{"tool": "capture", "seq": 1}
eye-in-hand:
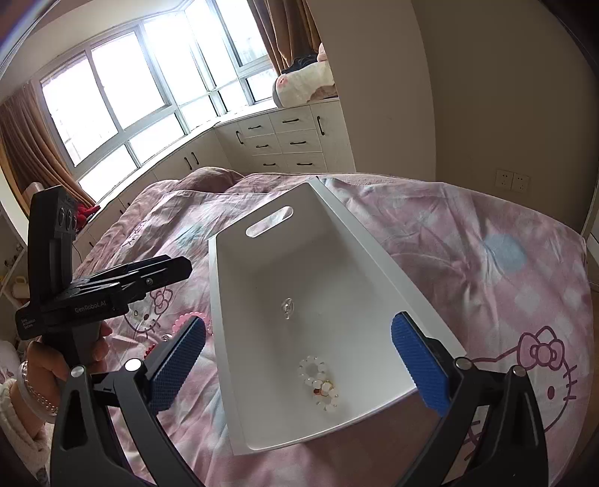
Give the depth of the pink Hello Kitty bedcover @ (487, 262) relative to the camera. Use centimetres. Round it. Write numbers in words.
Twenty-four centimetres
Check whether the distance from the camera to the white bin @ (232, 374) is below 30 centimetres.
Yes
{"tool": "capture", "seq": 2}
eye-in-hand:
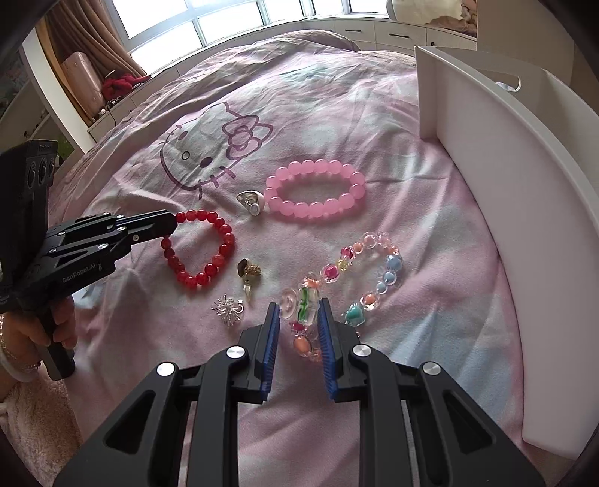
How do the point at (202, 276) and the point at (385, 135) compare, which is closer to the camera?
The point at (202, 276)
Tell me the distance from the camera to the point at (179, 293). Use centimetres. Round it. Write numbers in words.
Sixteen centimetres
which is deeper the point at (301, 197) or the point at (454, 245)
The point at (301, 197)
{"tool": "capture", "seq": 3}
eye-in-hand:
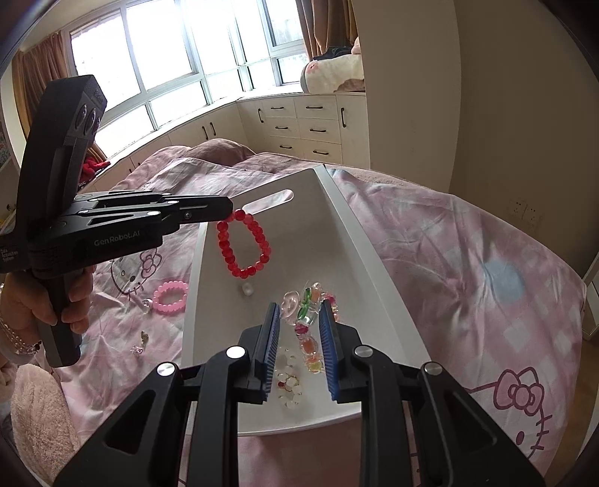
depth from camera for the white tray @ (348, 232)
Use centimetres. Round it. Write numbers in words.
Twenty centimetres
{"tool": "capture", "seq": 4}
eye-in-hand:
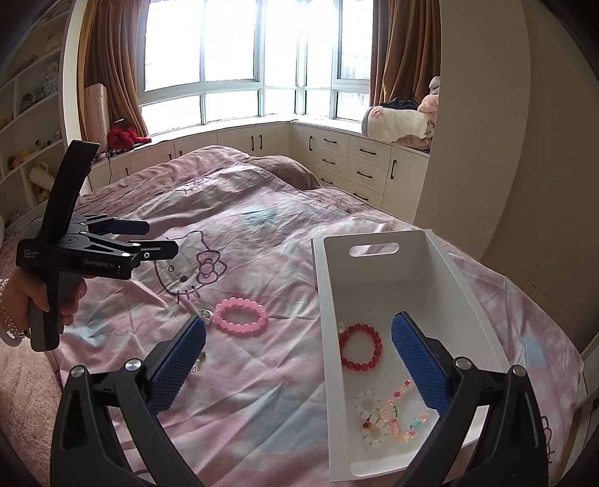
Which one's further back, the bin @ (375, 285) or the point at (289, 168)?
The point at (289, 168)
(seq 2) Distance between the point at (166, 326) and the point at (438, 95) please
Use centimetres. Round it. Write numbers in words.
Twenty-nine centimetres
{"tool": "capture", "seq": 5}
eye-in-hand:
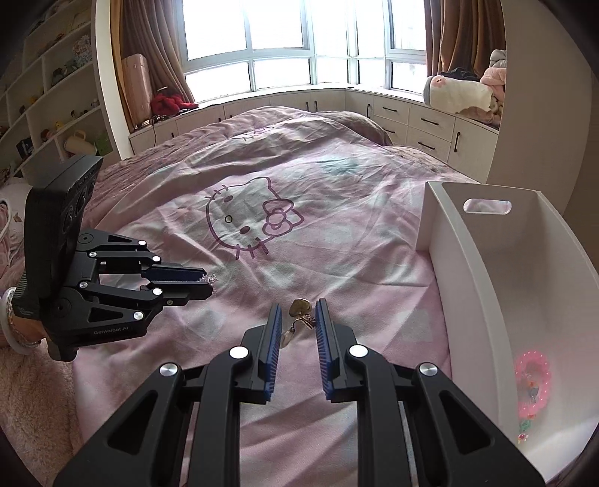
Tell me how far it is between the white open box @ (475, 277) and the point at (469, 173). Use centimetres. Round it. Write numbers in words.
One hundred thirty-three centimetres
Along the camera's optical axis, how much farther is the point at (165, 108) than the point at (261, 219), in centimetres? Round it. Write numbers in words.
Ninety-three centimetres
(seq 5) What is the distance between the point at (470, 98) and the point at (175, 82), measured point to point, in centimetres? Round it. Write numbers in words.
Two hundred five centimetres
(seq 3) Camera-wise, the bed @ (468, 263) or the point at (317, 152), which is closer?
The bed @ (468, 263)
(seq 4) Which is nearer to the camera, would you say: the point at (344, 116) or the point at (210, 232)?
The point at (210, 232)
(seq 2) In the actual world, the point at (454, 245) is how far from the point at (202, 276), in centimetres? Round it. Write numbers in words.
Eighteen centimetres
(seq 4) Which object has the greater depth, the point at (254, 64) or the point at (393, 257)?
The point at (254, 64)
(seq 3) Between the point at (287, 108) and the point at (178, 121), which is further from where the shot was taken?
The point at (178, 121)
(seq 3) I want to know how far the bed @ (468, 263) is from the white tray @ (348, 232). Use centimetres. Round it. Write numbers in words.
Twenty centimetres
